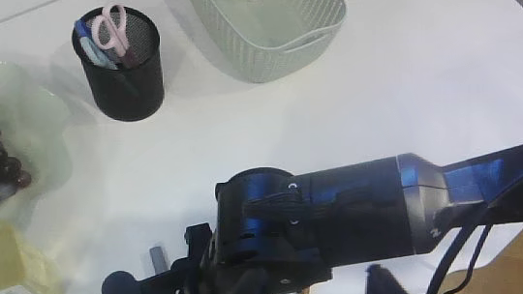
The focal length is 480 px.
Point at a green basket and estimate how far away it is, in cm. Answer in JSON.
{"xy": [262, 10], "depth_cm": 67.6}
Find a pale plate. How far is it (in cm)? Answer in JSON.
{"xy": [34, 134], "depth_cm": 53.1}
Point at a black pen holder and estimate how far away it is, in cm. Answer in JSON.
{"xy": [119, 71], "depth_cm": 47.7}
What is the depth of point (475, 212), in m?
0.282
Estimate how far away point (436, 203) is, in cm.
27.9
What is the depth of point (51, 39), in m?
0.590
